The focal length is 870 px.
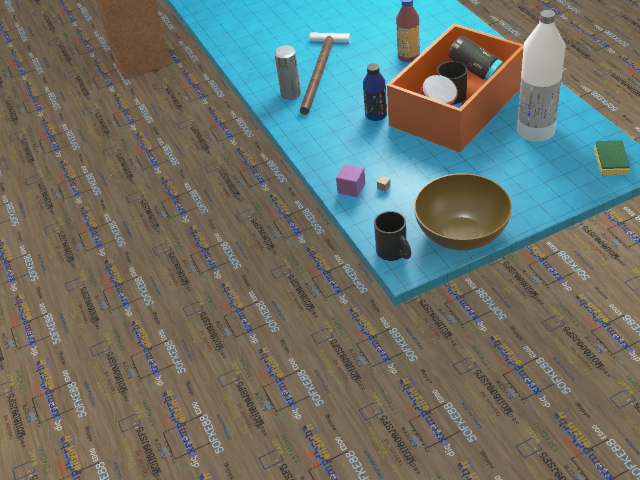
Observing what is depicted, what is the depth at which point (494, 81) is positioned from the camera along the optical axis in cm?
202.8

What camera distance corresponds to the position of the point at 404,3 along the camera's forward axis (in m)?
2.197

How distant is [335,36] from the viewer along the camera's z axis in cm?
237.9

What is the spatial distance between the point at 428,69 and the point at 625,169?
54.3cm

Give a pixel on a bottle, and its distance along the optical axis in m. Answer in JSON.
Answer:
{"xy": [374, 93], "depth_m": 2.081}

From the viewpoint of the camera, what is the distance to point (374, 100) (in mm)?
2096

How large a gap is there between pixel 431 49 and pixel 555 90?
34.5 centimetres

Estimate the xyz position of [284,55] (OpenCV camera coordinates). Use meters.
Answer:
(-0.087, -0.454, 2.140)

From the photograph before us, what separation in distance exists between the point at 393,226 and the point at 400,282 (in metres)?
0.129

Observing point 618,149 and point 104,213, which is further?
point 104,213

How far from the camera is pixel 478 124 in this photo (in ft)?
6.723

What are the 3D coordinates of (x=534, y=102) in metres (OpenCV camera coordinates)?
(0.481, -0.308, 1.952)

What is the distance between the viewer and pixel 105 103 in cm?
387.2

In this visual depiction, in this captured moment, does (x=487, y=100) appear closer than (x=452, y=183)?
No

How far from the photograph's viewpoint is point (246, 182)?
340.4cm

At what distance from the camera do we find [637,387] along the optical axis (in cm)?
258.3

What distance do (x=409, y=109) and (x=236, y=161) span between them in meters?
1.558

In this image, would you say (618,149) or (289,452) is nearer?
(618,149)
